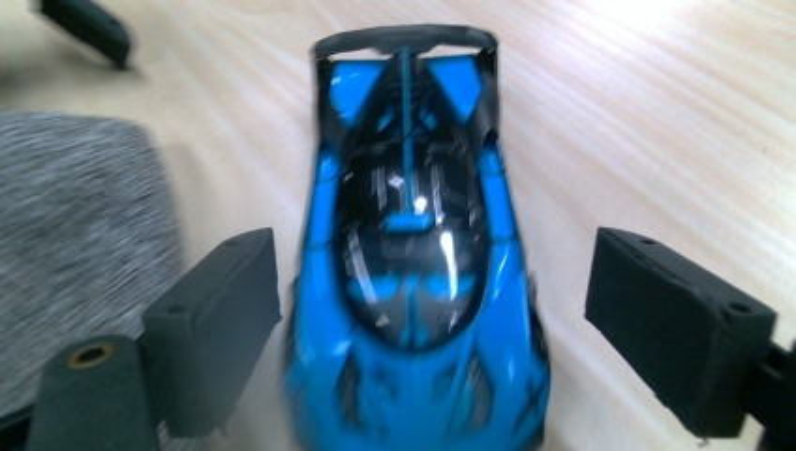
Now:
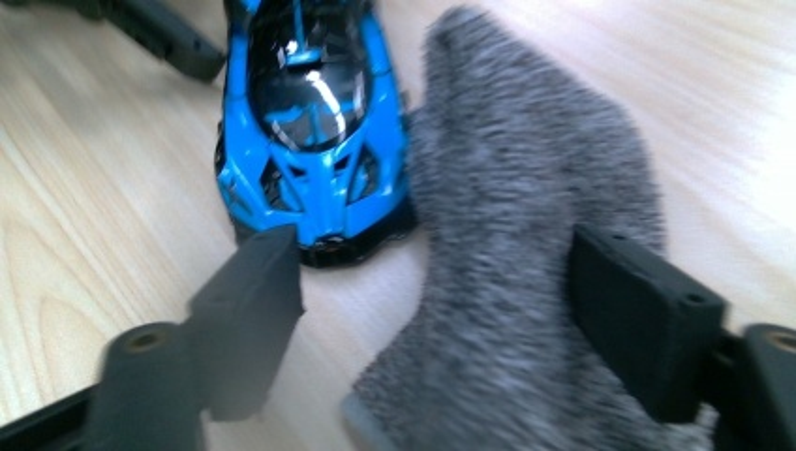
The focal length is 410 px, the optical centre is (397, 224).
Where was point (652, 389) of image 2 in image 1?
on the gripper
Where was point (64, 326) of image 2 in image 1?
out of view
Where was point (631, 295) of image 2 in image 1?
on the gripper
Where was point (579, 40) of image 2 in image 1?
[782, 268]
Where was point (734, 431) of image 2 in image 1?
on the gripper
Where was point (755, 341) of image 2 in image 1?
on the gripper
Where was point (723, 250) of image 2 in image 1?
out of view
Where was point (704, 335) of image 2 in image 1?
on the gripper
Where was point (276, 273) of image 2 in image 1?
on the gripper
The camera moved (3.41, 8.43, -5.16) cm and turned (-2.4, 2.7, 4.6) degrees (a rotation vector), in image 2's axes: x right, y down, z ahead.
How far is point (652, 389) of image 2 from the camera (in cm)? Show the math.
Match in image 1: it moves with the camera, so can't triangulate
Depth by eye ≈ 6.8 cm
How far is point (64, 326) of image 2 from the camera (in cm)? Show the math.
Match in image 1: out of view, so can't triangulate
Depth by eye ≈ 13.2 cm
